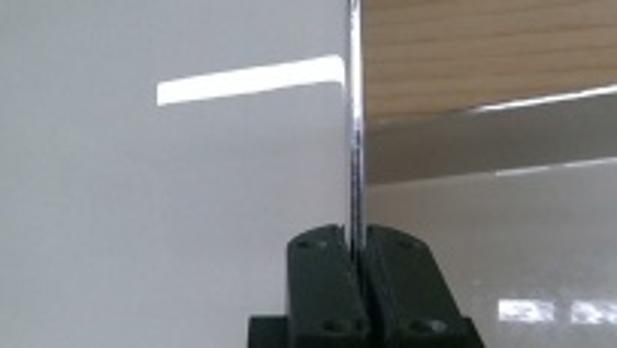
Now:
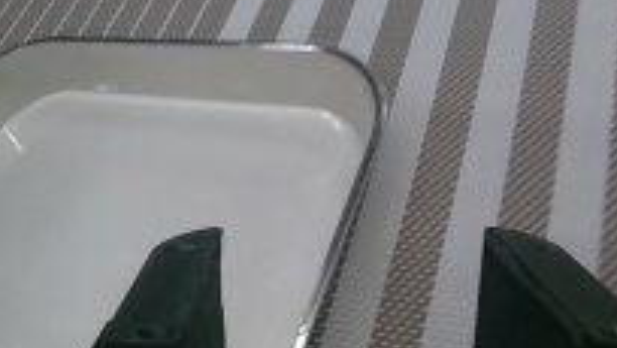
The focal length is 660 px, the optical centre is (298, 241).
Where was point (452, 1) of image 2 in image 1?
out of view
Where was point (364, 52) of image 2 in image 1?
out of view
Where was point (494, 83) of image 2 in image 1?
out of view
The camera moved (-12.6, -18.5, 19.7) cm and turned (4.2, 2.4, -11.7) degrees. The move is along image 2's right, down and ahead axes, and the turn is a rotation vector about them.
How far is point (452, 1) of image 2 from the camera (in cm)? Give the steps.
Same point in image 1: out of view, so can't triangulate
Estimated depth ~ 20.0 cm
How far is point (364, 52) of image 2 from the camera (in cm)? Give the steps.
Same point in image 1: out of view, so can't triangulate
Estimated depth ~ 19.8 cm
